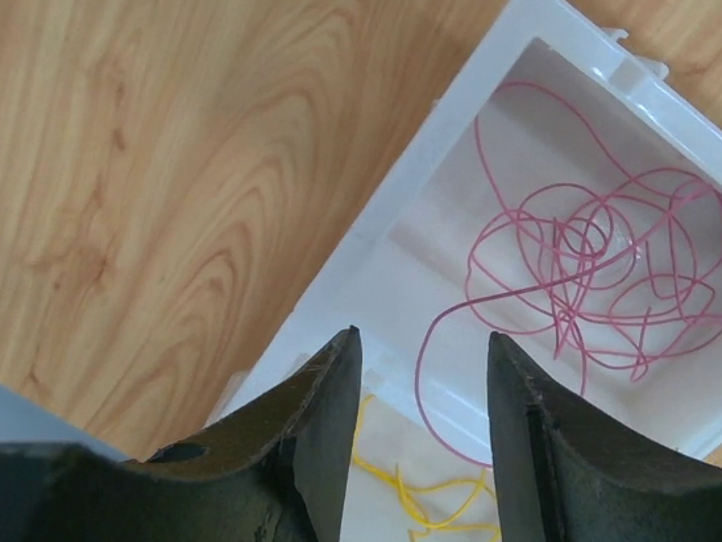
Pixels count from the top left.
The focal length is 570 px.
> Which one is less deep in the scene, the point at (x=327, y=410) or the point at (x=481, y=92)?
the point at (x=327, y=410)
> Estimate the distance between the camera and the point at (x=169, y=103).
25.3 cm
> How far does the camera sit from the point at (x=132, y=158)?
26.9 cm
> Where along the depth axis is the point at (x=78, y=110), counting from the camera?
26.4 cm
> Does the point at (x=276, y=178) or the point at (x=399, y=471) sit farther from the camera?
the point at (x=399, y=471)
